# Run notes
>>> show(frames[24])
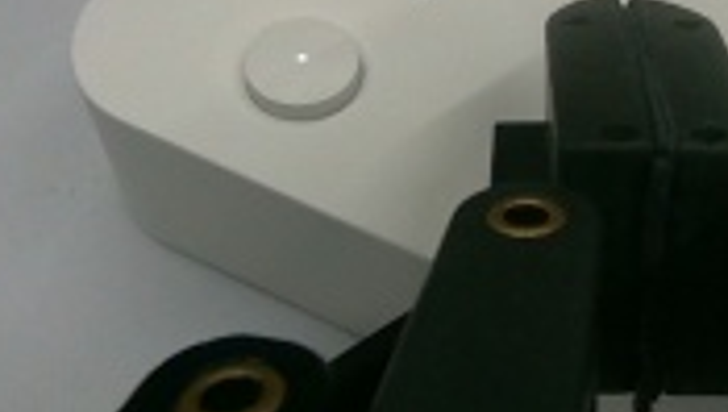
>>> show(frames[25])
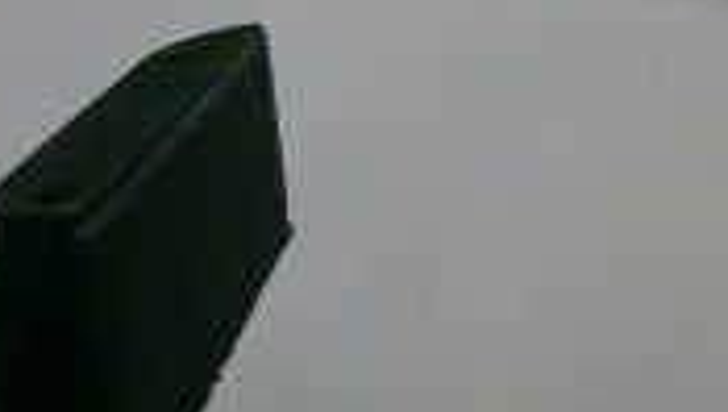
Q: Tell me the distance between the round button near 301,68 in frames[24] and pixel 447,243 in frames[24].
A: 51 millimeters
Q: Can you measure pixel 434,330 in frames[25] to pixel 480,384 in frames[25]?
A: 17 millimeters
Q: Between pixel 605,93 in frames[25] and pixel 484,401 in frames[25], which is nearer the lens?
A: Pixel 484,401 in frames[25]
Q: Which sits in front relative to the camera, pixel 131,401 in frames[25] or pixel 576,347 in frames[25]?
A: Pixel 131,401 in frames[25]
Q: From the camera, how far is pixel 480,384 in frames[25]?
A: 199 millimeters
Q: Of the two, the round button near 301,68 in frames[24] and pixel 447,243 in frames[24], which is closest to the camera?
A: Pixel 447,243 in frames[24]
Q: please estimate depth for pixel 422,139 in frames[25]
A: 253 millimeters
